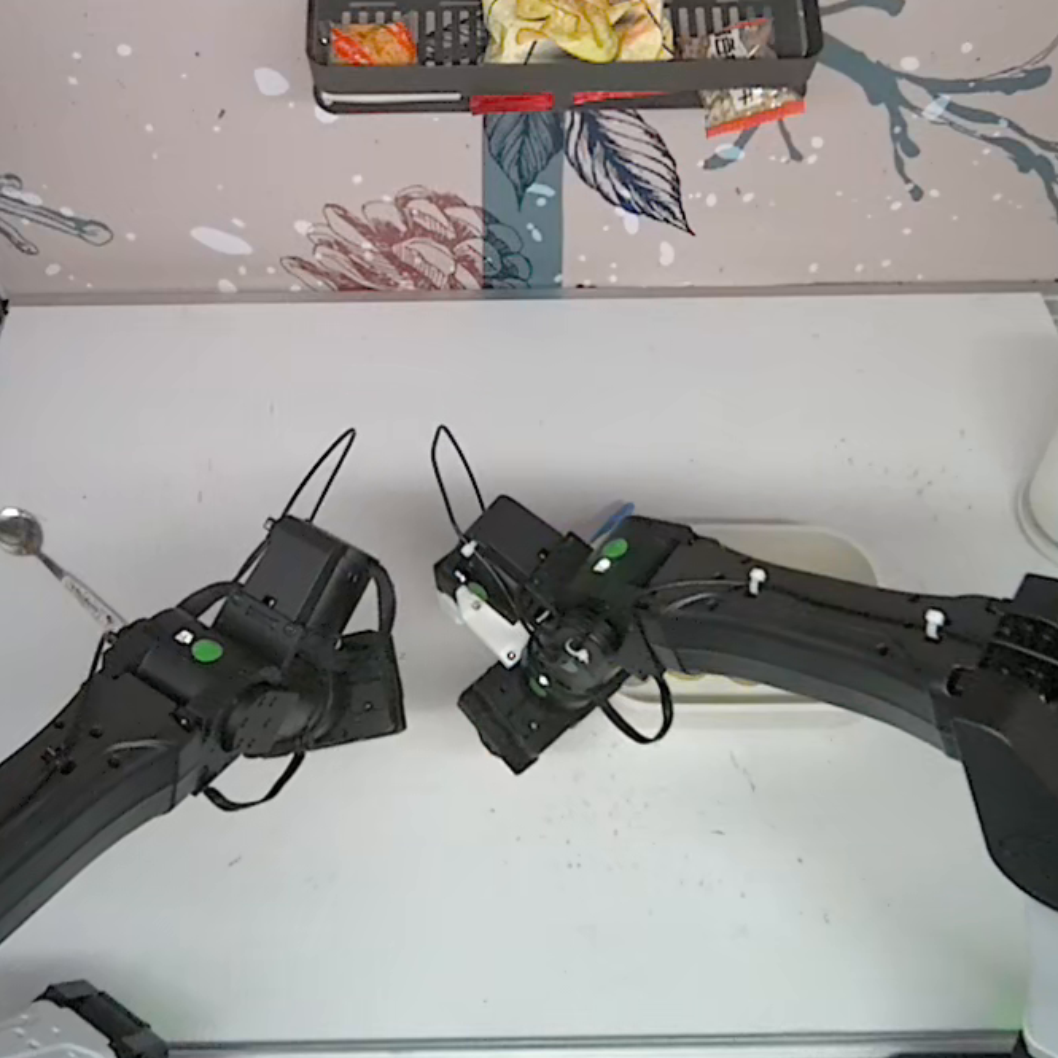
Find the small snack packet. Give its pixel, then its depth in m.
(721, 112), 0.913 m
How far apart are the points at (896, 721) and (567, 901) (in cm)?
40.9
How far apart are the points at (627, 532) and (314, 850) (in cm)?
38.8
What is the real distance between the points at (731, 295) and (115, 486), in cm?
66.3
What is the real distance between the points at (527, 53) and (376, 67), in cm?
12.2
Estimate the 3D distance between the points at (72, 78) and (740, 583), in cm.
80.9
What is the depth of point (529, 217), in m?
1.22
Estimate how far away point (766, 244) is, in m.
1.23
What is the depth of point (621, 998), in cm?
79.9
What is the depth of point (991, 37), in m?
1.07
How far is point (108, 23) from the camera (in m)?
1.04
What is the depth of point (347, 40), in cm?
92.5
